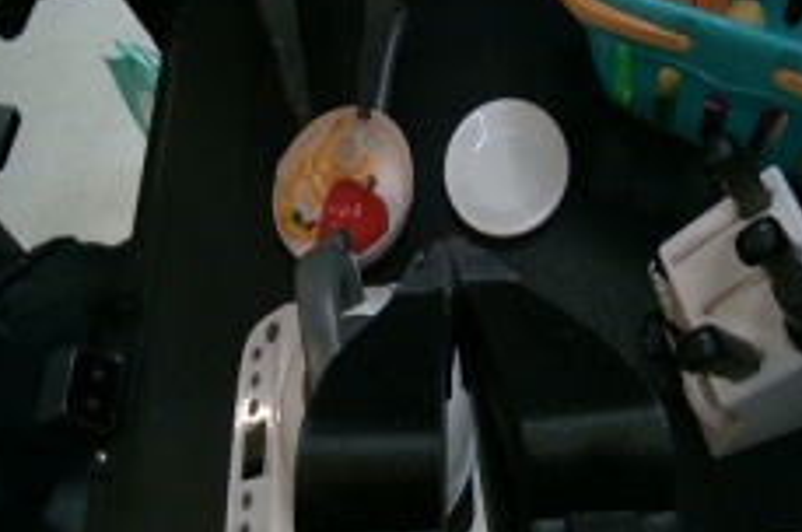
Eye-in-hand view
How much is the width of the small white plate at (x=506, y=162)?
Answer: 100 millimeters
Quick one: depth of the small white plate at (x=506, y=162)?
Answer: 461 millimeters
